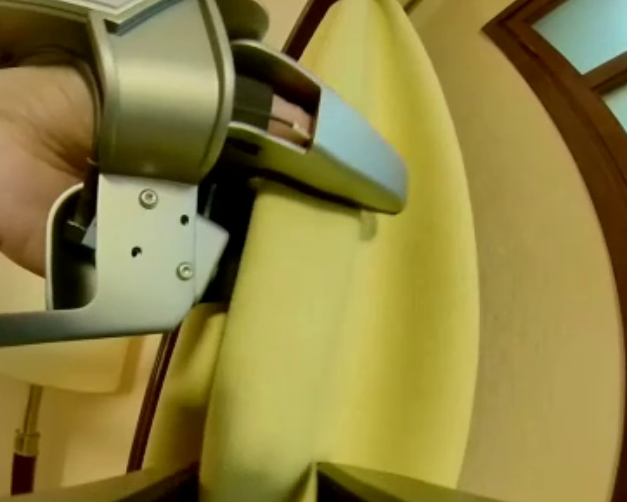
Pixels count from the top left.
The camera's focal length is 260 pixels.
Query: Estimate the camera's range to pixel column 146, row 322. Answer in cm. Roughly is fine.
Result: 6 cm
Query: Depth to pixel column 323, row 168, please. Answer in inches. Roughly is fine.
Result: 4 in
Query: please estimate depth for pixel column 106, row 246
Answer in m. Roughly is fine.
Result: 0.06 m
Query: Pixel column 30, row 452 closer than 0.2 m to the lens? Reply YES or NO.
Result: NO
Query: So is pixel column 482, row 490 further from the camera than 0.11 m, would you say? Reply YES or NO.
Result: YES
